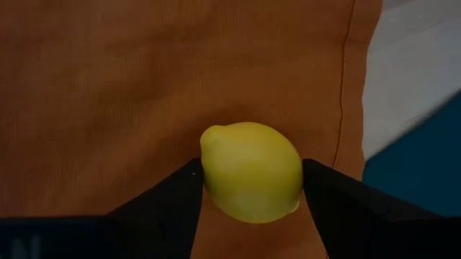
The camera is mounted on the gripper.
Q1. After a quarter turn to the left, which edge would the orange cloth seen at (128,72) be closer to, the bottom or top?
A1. Bottom.

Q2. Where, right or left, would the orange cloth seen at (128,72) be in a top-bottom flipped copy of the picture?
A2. Left.

